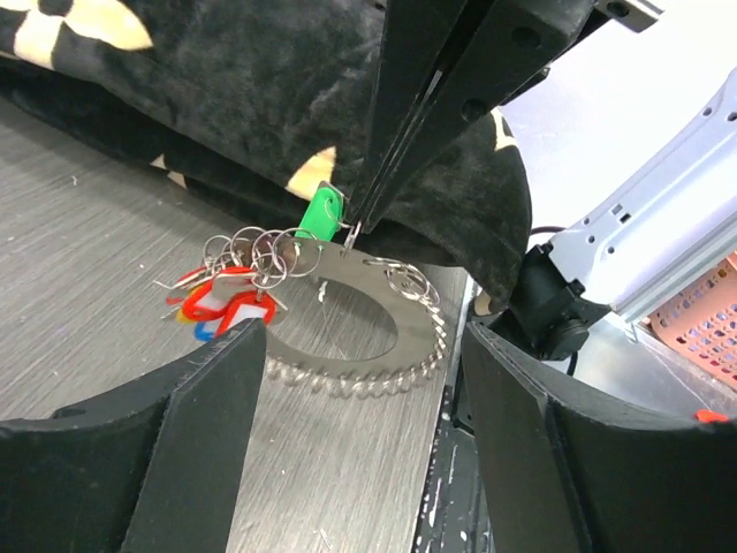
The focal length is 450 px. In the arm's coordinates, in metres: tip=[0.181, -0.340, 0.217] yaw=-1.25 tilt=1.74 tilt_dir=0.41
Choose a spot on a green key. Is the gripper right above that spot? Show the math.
Green key: at (324, 213)
Where the gripper would land: (217, 544)
Error right in the picture ≈ -0.017 m, after correcting for the viewing angle (in raw pixels, the point is right of the landing spot)
Error up in the picture ≈ 0.074 m
Picture right, in the arm's axes = (cos(yaw), sin(yaw)) = (cos(-1.25), sin(-1.25)) = (0.315, -0.949)
Picture up, in the arm's axes = (-sin(yaw), cos(yaw)) = (0.949, 0.315)
Move = error right * picture right + error up * picture up = -0.017 * (0.315, -0.949) + 0.074 * (0.949, 0.315) = (0.065, 0.039) m
Target = tip + move = (0.181, -0.340) + (0.065, 0.039) = (0.246, -0.301) m
Distance to move = sqrt(0.065^2 + 0.039^2) = 0.076 m
Lined up (within 0.02 m)? 0.076 >= 0.02, so no
